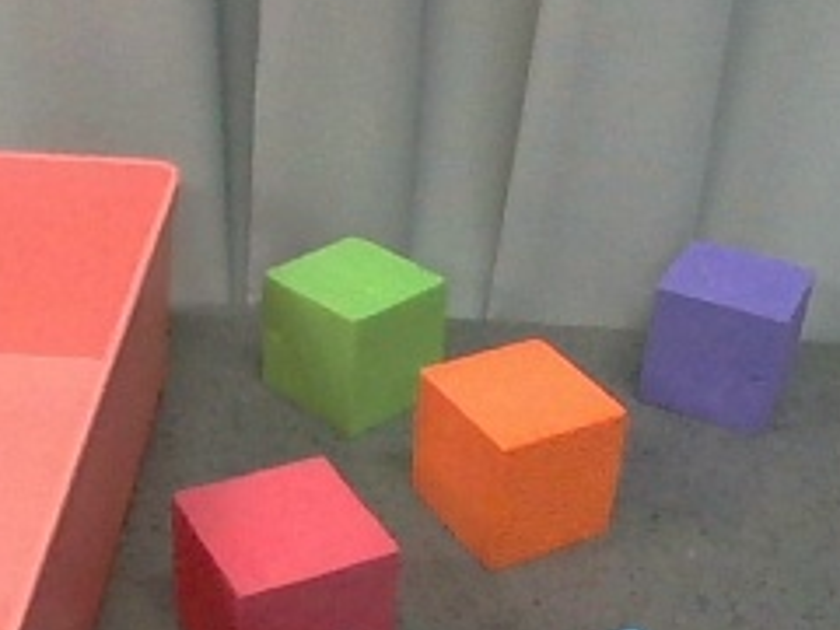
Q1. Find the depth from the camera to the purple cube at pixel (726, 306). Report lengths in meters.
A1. 0.633 meters.

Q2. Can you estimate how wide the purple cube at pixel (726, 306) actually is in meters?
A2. 0.065 meters.

